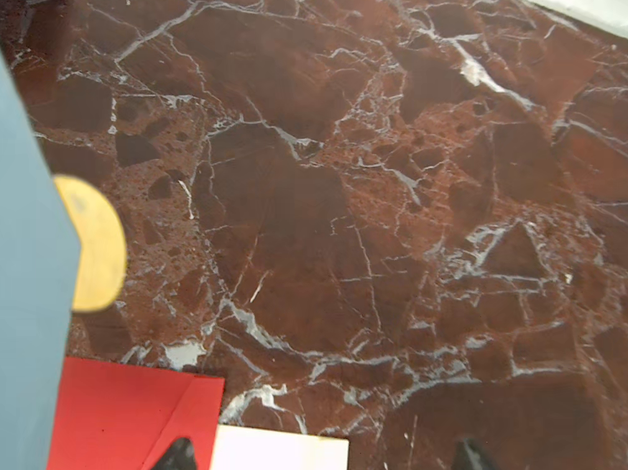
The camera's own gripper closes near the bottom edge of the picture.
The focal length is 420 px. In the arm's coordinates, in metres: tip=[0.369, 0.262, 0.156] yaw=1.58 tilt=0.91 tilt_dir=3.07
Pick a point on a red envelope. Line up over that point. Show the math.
Red envelope: pixel (125, 408)
Going straight down, the gripper lands at: (293, 439)
Error right in the picture ≈ -0.090 m
Error up in the picture ≈ 0.013 m
Picture right, in the arm's axes = (cos(yaw), sin(yaw)) = (cos(1.58), sin(1.58)) = (-0.009, 1.000)
Picture up, in the arm's axes = (-sin(yaw), cos(yaw)) = (-1.000, -0.009)
Move = error right * picture right + error up * picture up = -0.090 * (-0.009, 1.000) + 0.013 * (-1.000, -0.009) = (-0.012, -0.090) m
Target = tip + move = (0.369, 0.262) + (-0.012, -0.090) = (0.357, 0.172) m
Distance to move = sqrt((-0.012)^2 + (-0.090)^2) = 0.091 m
Lined up before moving (within 0.02 m)? 0.091 >= 0.02, so no
